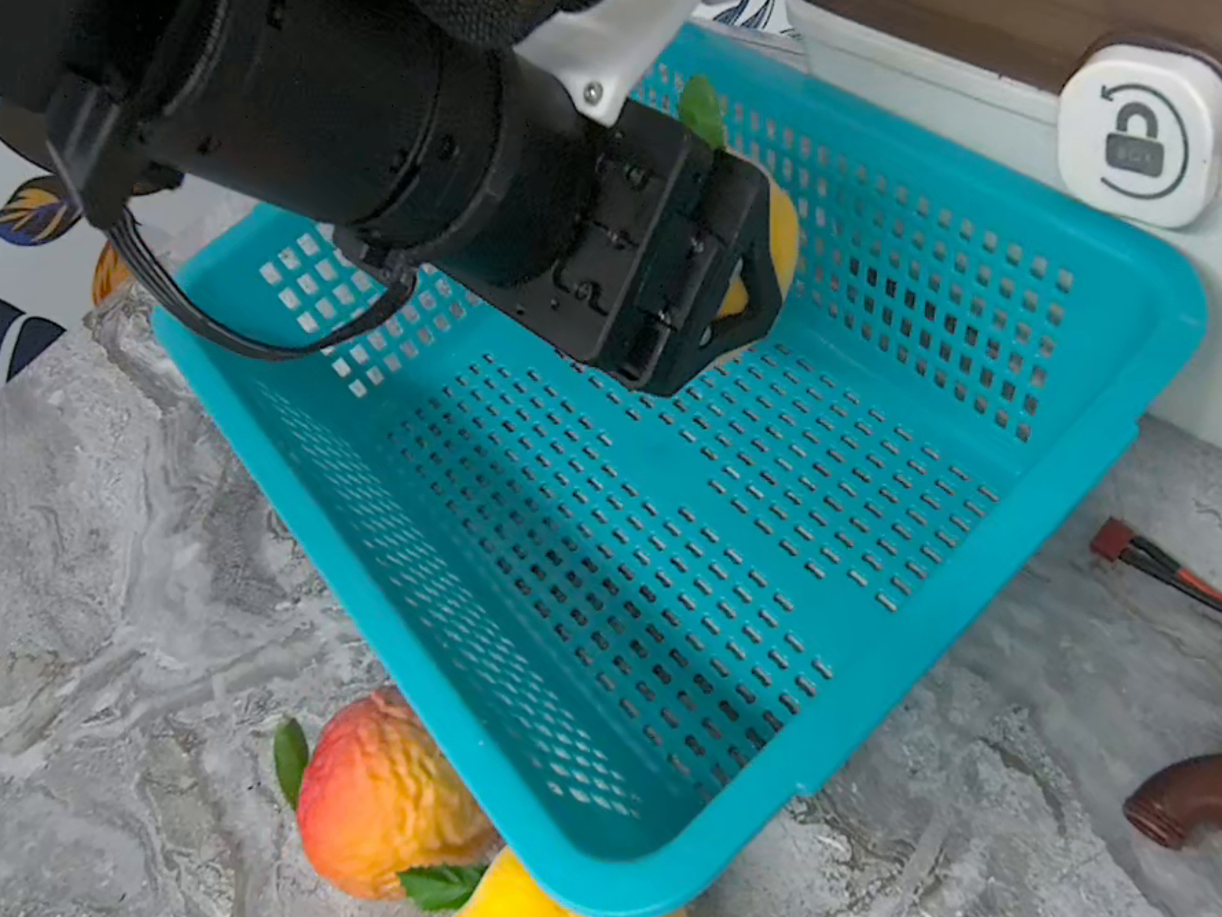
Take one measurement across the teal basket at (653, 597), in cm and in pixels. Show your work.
True span ≈ 26.3 cm
Edges: (372, 643), (1034, 182)
Span in pixels = sqrt((1034 - 372)^2 + (643 - 182)^2) = 807 px
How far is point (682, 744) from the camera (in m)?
0.35
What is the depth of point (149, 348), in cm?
56.2
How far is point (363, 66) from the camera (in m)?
0.21
